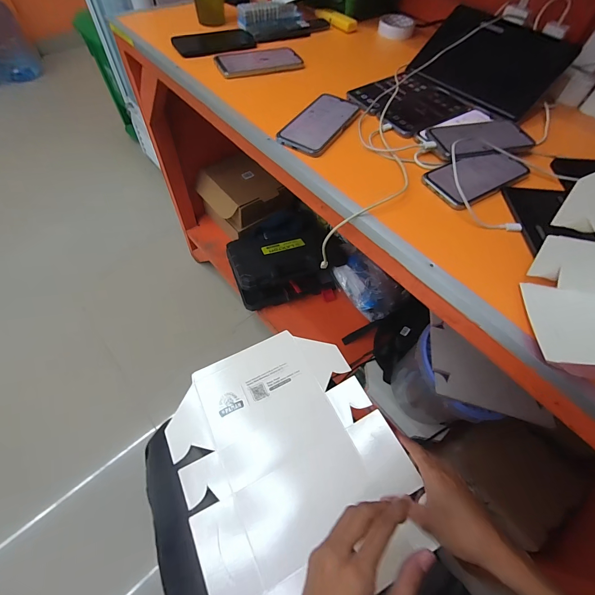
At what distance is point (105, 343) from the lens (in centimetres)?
118.6

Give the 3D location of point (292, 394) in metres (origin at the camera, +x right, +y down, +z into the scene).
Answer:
(-0.008, 0.151, 0.487)

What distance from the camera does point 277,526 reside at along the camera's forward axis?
0.41 meters

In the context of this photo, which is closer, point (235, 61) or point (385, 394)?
point (235, 61)

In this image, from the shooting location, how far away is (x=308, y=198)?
489mm

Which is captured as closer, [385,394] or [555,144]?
[555,144]

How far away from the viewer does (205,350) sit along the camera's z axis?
120.8cm

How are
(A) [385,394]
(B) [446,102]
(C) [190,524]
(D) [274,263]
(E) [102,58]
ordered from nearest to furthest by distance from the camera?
(C) [190,524], (B) [446,102], (A) [385,394], (D) [274,263], (E) [102,58]

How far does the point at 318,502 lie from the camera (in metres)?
0.42

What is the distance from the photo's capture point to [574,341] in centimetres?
39.8

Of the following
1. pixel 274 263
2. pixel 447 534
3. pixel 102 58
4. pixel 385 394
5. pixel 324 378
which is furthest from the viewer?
pixel 102 58

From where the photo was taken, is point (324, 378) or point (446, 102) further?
point (446, 102)

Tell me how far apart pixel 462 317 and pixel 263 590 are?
0.40 m

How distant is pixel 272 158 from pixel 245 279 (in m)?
0.49

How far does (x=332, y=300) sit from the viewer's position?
1.11m

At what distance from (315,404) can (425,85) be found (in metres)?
0.63

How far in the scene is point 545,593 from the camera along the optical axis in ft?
0.95

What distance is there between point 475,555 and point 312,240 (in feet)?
3.03

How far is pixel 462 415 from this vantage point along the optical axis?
2.259ft

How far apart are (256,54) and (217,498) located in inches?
30.81

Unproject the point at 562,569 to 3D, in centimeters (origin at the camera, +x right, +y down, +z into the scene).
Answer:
(52.5, 53.8, 61.8)

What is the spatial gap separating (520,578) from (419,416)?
0.61m

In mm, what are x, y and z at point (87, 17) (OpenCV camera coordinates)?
(-879, -1173, 1308)
